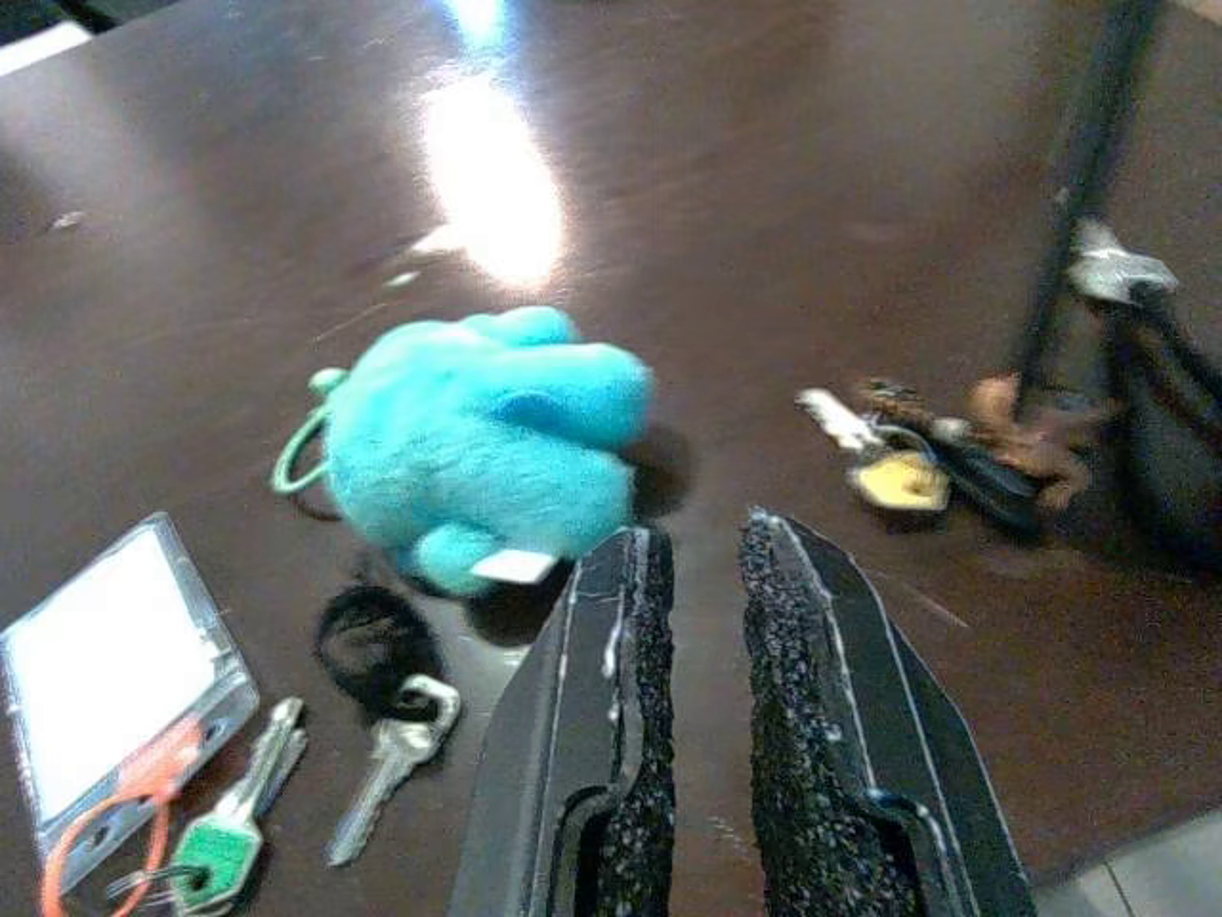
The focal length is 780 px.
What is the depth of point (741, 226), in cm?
29.1
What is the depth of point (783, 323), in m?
0.26
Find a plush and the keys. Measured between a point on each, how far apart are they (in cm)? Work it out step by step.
Plush: at (487, 446), depth ≈ 19.7 cm
Keys: at (923, 459), depth ≈ 20.2 cm
Gap in the image plane ≈ 11.2 cm
Depth gap = 20.2 - 19.7 = 0.5 cm
Straight-line distance = √(gap in the image plane² + depth gap²) = √(11.2² + 0.5²) = 11.2 cm
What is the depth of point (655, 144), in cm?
33.4
